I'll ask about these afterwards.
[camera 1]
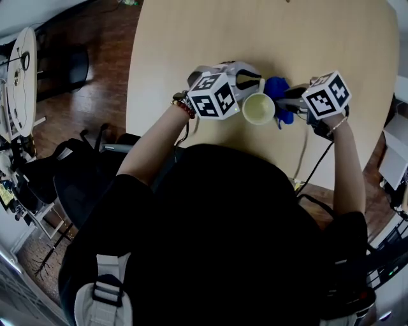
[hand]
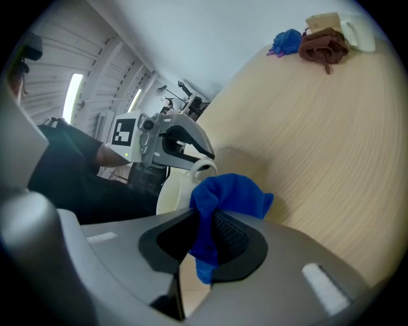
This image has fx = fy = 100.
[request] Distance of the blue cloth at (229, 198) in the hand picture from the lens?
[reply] 0.110 m
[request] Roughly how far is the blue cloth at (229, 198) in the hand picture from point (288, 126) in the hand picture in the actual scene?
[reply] 0.148 m
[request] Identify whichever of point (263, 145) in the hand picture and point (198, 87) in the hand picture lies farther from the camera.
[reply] point (198, 87) in the hand picture
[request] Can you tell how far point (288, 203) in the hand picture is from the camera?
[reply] 0.087 m
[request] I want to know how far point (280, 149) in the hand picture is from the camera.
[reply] 0.123 m
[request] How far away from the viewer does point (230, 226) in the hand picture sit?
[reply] 0.071 m
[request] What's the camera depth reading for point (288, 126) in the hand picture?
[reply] 0.121 m
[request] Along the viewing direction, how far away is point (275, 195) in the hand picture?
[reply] 0.105 m
